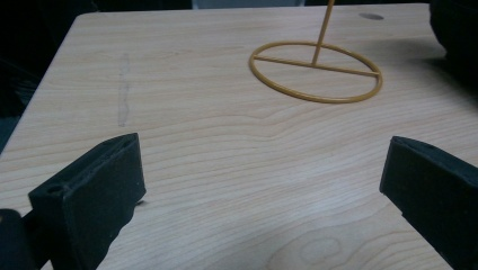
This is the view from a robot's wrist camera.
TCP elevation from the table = 5.4 cm
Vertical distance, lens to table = 13.4 cm
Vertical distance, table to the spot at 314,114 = 0.0 cm
